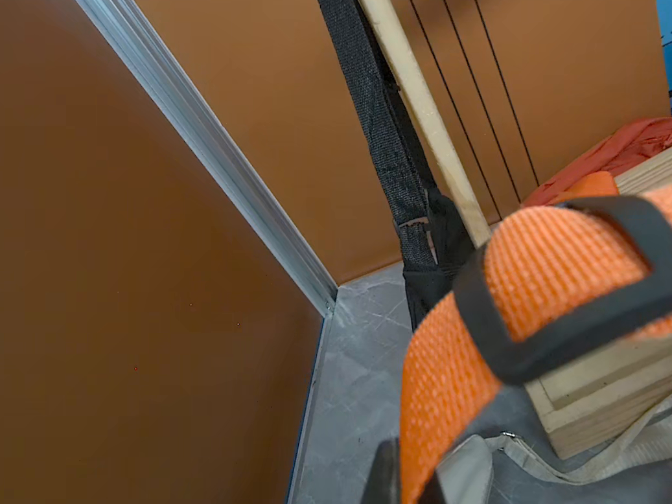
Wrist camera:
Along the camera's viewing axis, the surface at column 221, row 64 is 612 mm out.
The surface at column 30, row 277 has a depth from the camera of 421 mm.
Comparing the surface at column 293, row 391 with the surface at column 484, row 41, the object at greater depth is the surface at column 293, row 391.
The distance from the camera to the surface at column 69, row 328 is 435 mm.
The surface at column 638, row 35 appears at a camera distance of 493 mm.
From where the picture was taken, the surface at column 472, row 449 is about 380 mm away.
